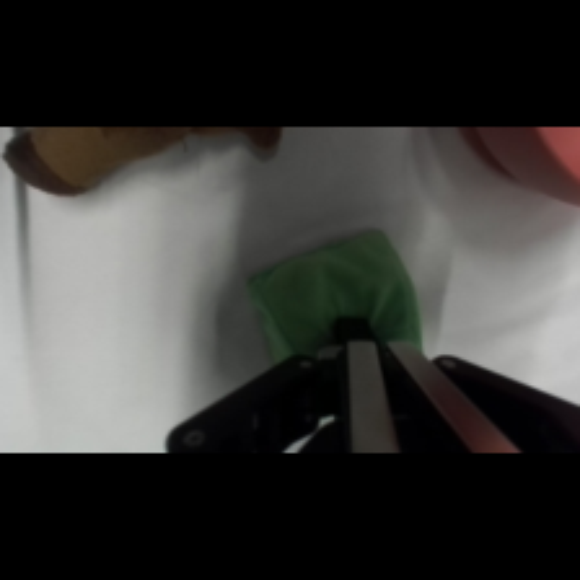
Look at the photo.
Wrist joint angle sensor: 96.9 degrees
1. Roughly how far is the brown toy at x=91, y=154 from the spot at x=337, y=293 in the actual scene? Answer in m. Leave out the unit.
0.121
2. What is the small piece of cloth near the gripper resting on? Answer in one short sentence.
The small piece of cloth is resting on a white surface.
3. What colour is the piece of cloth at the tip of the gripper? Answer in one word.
Green
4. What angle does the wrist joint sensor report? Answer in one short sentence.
The wrist joint sensor reports 96.9 degrees.
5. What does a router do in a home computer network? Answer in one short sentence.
A router passes data between the home's devices and the internet.
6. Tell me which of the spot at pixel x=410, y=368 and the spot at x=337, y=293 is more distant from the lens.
spot at x=337, y=293
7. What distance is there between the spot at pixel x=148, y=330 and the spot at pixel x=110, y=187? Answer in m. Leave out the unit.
0.076
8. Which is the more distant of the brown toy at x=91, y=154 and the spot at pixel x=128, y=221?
spot at pixel x=128, y=221
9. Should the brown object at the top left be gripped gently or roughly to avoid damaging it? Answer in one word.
Gently
